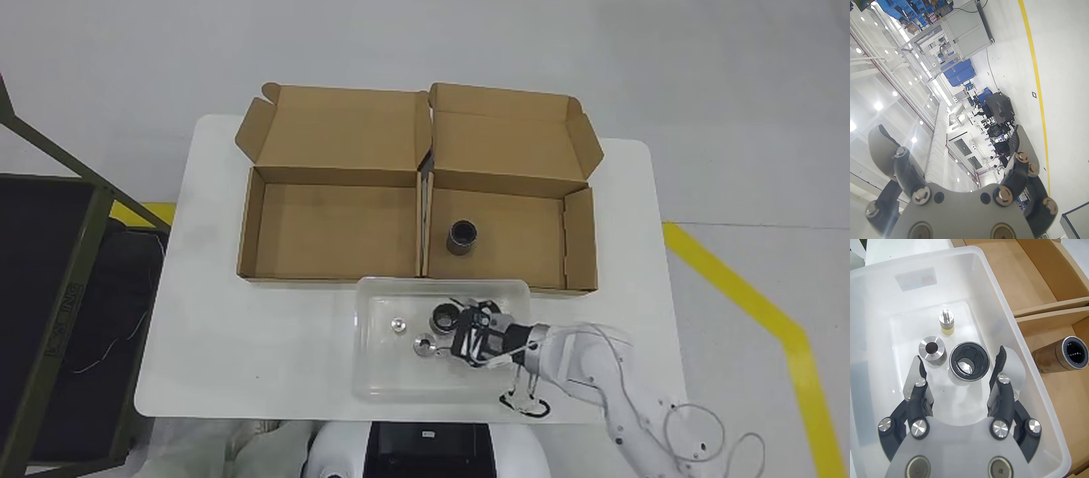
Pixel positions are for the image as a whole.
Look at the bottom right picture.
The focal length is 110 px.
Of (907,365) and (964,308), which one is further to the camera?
(964,308)

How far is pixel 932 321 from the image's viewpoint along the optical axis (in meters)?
0.220

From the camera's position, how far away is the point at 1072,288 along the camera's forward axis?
22.2cm

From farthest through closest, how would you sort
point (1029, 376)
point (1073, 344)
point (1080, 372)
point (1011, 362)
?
point (1080, 372) > point (1073, 344) > point (1029, 376) > point (1011, 362)

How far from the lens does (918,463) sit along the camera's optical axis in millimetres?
46

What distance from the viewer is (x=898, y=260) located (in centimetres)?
12.7

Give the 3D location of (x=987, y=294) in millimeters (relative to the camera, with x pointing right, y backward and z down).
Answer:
(26, -155, -95)

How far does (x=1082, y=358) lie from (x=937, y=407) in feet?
0.814

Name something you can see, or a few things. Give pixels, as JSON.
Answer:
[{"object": "upright dark-rimmed steel cylindrical bearing", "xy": [969, 364]}, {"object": "clear rectangular plastic tub", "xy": [998, 297]}]

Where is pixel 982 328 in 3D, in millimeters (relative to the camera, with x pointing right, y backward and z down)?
(26, -216, -61)

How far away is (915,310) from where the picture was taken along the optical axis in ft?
0.720

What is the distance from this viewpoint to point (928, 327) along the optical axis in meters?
0.216

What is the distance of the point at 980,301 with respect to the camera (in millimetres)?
186

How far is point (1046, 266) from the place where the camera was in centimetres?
25.3

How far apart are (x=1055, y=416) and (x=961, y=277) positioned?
0.236 m

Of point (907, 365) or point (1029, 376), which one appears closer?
point (1029, 376)

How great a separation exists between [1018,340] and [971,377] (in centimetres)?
6.9

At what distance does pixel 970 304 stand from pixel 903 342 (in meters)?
0.160
